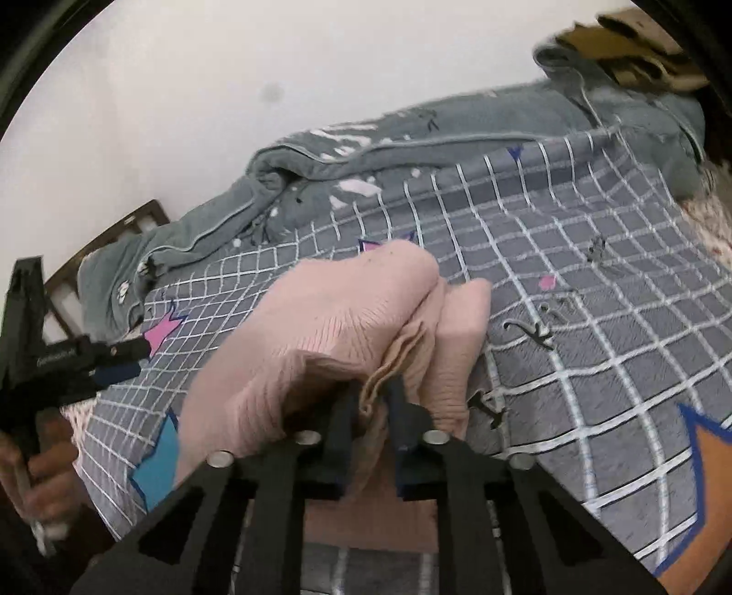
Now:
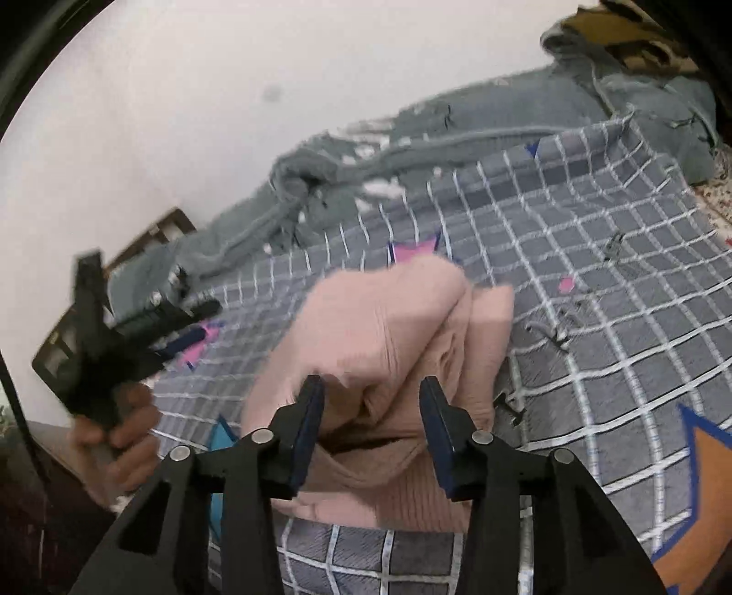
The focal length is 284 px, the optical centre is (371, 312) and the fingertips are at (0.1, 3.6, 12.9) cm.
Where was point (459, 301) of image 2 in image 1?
[430, 293]
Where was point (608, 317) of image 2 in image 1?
[593, 315]
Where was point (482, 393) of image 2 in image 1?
[455, 391]
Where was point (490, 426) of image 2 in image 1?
[464, 428]
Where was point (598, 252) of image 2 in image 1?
[580, 254]
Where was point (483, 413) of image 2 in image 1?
[455, 413]
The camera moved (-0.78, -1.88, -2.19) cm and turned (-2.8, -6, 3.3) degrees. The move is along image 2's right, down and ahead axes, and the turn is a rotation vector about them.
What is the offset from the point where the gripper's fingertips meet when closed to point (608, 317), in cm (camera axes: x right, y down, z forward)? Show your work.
In image 1: (593, 315)
Lens distortion: too large to triangulate
Depth ≈ 16.0 cm
Right of the camera ≈ 18.1 cm
Down from the camera ≈ 0.4 cm
Offset = (right, down, depth) − fingertips = (18.1, 0.4, 16.0) − (0.1, 3.6, 12.9) = (18.0, -3.2, 3.1) cm
Would the fingertips close on that exact spot? no
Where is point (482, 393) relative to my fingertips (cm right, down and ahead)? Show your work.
In image 1: (455, 391)
Lens distortion: too large to triangulate
Depth ≈ 15.0 cm
Right of the camera ≈ 6.4 cm
Down from the camera ≈ 4.7 cm
Offset = (right, down, depth) − fingertips = (6.4, 4.7, 15.0) − (0.1, 3.6, 12.9) = (6.3, 1.1, 2.1) cm
Would the fingertips close on that exact spot? no
